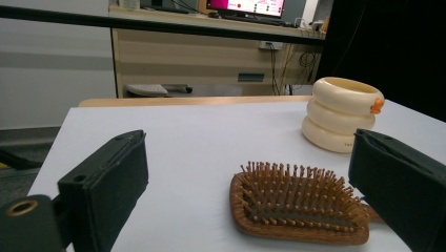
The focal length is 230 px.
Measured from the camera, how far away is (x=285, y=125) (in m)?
0.427

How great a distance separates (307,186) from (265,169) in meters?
0.044

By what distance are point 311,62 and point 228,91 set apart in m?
0.728

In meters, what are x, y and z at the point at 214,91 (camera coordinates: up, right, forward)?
(0.329, -0.092, 2.190)

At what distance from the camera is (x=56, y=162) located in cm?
25.9

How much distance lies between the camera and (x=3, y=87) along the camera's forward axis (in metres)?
1.160

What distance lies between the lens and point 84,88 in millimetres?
1294

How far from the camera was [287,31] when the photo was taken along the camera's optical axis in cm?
158.7

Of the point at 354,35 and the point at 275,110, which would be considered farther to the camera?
the point at 354,35

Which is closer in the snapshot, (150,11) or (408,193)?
(408,193)

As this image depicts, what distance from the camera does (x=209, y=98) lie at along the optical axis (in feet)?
1.823

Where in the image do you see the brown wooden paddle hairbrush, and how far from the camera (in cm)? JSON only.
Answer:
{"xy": [295, 210], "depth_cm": 20.4}

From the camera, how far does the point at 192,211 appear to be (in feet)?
0.724

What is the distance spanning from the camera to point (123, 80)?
1397 mm

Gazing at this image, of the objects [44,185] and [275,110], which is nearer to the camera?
[44,185]

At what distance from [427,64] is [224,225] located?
1534 mm

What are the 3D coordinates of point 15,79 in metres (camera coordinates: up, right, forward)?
(0.240, -1.065, 1.159)

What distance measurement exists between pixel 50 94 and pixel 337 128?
1.456 metres
